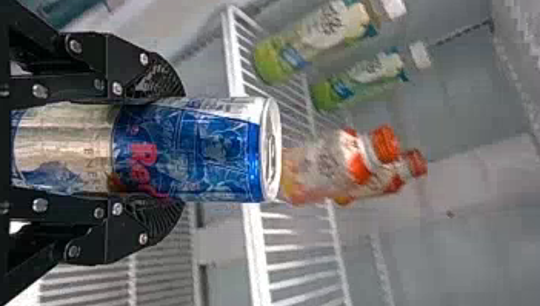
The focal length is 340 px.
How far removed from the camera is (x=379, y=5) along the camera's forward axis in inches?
12.88

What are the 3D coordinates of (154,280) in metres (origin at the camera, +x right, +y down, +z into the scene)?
(-0.248, 0.277, 0.744)

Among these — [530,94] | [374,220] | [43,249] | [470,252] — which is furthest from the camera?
[374,220]

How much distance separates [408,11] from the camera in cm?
47.1

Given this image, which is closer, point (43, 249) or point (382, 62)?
point (43, 249)

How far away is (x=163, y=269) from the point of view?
30.30 inches

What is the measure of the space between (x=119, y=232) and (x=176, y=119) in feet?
0.18

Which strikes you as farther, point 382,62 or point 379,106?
point 379,106

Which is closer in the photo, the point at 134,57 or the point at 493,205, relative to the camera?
the point at 134,57

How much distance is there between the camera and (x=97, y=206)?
12.7 centimetres

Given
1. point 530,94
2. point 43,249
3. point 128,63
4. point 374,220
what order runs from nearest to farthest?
point 43,249 → point 128,63 → point 530,94 → point 374,220

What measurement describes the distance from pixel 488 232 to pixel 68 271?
27.56 inches

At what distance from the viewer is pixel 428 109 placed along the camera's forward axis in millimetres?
565

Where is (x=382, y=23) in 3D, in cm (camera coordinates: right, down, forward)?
(11.7, -13.4, 33.6)

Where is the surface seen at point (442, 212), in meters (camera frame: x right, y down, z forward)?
(0.276, 0.096, 0.517)

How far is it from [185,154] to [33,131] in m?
0.08

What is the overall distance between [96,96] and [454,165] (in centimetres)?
53.3

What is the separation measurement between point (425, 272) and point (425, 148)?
204mm

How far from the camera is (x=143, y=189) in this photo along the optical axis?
0.535ft

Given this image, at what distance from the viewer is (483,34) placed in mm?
524

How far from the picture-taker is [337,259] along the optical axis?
42.4 cm

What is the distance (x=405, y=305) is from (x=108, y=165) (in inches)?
20.83

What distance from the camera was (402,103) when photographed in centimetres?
59.6
